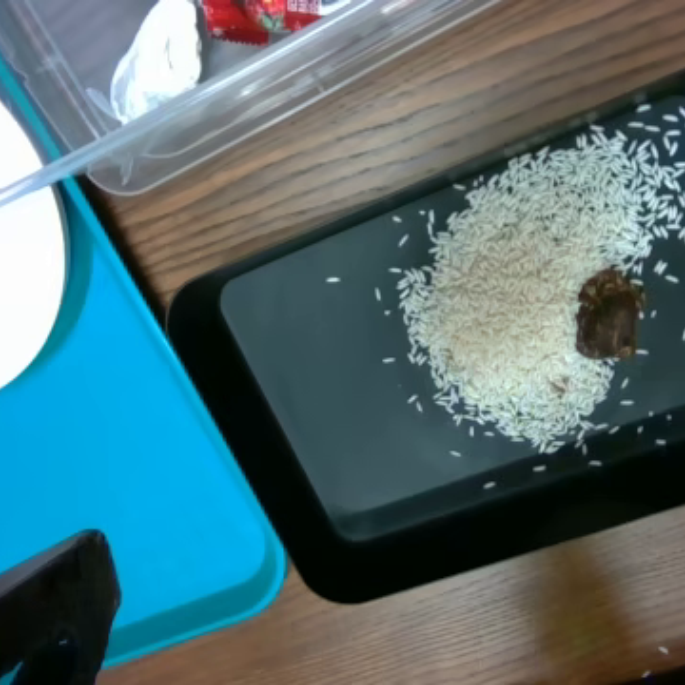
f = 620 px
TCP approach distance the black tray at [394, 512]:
20.7 cm
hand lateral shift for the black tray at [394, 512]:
left by 0.9 cm
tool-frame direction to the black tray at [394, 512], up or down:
down
